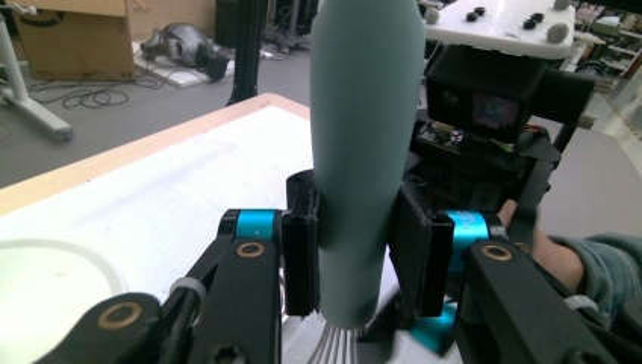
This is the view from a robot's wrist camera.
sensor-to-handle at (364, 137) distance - 79mm
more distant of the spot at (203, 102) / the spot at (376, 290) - The spot at (203, 102)
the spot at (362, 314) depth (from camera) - 119mm
